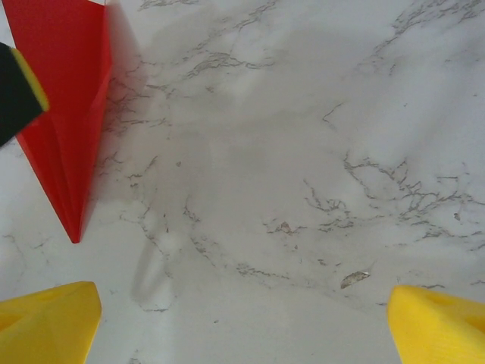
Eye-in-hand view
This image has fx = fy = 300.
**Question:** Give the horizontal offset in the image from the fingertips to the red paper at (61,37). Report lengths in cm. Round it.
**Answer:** left: 14 centimeters

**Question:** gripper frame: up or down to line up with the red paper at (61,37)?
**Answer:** up

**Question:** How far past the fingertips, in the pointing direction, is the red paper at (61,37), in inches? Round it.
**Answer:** around 7 inches

